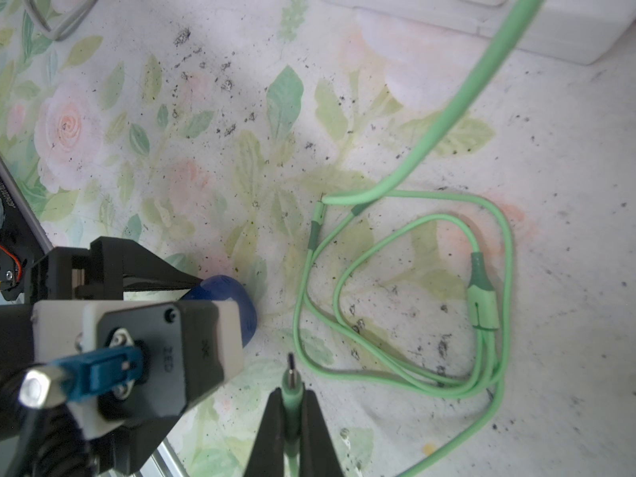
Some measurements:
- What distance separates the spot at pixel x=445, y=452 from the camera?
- Roughly 165 mm
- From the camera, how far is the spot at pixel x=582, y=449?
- Roughly 153 mm
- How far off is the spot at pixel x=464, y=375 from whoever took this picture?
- Roughly 168 mm
